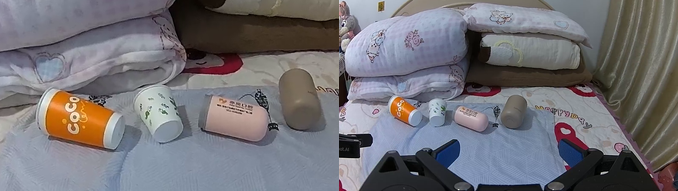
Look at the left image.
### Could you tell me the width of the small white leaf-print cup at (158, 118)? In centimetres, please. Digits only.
6.2

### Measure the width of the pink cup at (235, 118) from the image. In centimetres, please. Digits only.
6.3

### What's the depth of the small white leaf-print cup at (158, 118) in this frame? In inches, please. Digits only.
18.5

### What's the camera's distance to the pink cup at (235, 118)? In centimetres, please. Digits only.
45.8

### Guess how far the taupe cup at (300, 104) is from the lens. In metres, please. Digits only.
0.455

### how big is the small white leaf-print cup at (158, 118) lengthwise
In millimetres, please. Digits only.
101

